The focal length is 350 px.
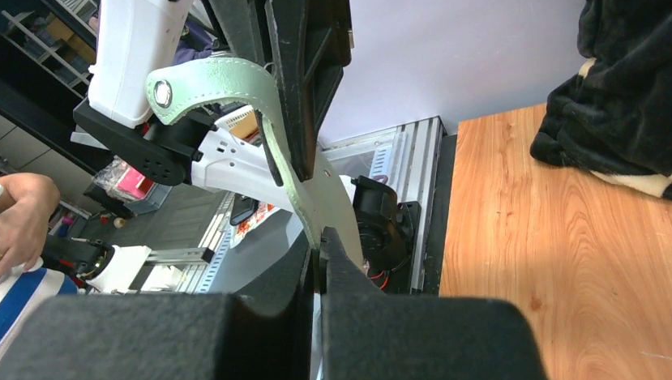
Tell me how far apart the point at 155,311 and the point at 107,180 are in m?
3.933

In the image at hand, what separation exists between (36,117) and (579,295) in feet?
14.602

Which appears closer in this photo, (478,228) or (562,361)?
(562,361)

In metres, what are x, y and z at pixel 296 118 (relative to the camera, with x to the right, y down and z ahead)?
(-0.015, -0.027, 0.134)

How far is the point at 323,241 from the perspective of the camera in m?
0.123

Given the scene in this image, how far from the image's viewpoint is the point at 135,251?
0.917 metres

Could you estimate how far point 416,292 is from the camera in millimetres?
483

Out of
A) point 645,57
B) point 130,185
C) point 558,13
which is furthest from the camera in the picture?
point 130,185

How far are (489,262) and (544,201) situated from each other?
0.373 feet

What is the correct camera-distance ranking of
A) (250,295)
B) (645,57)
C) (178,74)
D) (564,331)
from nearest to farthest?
(250,295), (178,74), (645,57), (564,331)

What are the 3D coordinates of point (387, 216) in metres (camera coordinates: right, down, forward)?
(0.065, 0.034, 0.441)

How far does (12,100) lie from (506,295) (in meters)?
4.412

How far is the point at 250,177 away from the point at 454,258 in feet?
0.973

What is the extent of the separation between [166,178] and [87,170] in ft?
13.266

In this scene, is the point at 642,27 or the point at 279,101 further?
the point at 642,27

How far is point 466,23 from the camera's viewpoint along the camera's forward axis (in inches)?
20.92

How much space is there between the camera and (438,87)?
2.081 ft

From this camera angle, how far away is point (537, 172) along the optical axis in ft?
1.635

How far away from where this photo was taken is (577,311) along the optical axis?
37.1 centimetres

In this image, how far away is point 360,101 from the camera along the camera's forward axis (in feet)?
2.322

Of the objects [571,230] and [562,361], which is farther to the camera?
[571,230]

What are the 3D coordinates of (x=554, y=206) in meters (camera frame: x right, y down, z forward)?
(0.287, 0.021, 0.455)

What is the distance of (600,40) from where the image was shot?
390mm
